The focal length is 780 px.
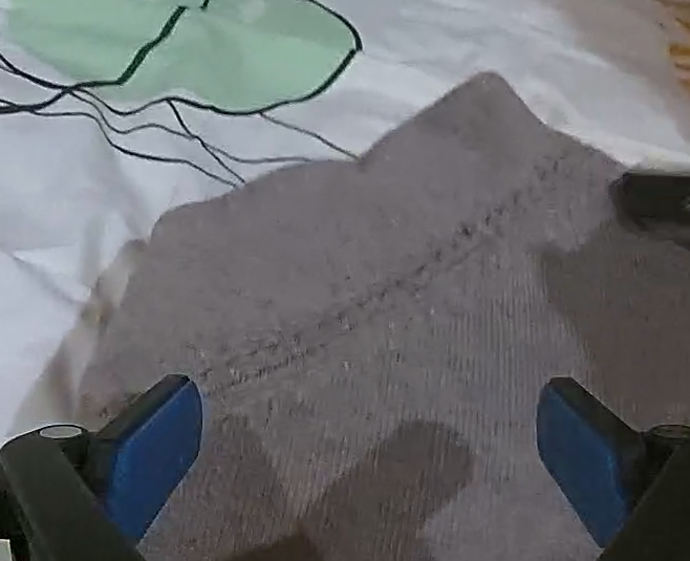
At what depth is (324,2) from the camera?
1.714 ft

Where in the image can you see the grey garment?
[441, 342]

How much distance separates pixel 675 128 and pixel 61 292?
426 mm

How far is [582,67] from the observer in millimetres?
539

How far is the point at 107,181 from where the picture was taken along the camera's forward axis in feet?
1.001

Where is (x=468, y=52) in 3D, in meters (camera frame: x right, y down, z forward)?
(0.083, -0.152, 0.503)

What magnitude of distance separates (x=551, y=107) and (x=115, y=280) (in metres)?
0.312

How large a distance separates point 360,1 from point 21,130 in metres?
0.299

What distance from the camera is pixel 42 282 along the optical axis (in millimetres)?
254

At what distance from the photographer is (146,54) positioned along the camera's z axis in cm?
38.8

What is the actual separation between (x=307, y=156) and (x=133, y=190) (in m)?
0.091

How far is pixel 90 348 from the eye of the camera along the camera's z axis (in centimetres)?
23.7

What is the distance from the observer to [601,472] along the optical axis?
110 millimetres

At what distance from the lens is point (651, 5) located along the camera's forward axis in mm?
686

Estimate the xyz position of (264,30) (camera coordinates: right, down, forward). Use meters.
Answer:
(-0.047, -0.144, 0.435)
